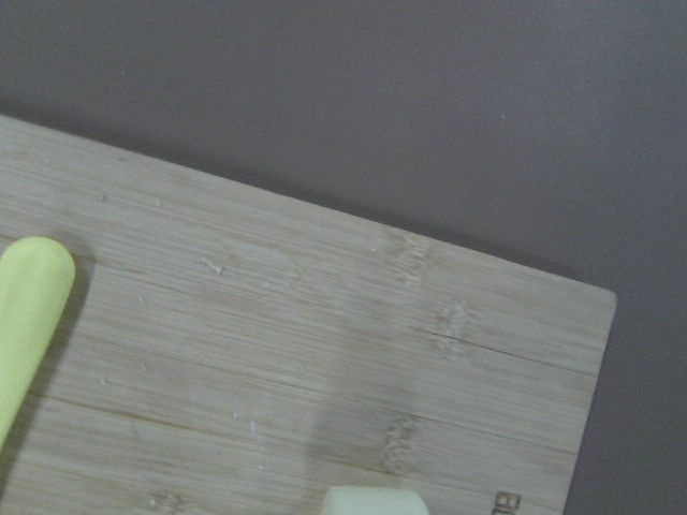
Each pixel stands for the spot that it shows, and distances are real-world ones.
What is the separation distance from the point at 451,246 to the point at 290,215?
0.196 ft

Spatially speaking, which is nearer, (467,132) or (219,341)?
(219,341)

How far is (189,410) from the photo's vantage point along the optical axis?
0.169 m

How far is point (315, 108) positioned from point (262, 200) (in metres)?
0.045

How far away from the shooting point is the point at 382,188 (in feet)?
0.639

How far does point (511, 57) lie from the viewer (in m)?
0.203

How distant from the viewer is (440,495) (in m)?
0.182

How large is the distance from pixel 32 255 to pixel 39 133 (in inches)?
1.62

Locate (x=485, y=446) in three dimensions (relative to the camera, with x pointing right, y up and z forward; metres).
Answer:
(0.052, -0.069, 0.185)

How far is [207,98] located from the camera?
7.31 inches

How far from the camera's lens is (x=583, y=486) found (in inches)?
8.05

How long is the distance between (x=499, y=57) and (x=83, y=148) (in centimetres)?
16.0

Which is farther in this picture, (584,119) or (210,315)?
(584,119)

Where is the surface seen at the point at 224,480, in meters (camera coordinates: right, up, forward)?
(-0.041, -0.075, 0.171)

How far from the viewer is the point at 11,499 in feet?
0.527

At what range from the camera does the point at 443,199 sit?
19.8 cm

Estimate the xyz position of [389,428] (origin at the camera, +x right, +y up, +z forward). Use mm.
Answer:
(16, -60, 179)

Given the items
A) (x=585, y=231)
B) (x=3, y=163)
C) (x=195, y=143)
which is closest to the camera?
(x=3, y=163)

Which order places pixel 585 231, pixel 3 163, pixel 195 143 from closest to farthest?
pixel 3 163 → pixel 195 143 → pixel 585 231

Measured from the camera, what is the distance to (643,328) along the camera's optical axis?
211mm

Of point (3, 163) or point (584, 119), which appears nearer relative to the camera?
point (3, 163)

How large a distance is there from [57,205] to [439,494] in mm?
166

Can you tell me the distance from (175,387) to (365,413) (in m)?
0.066
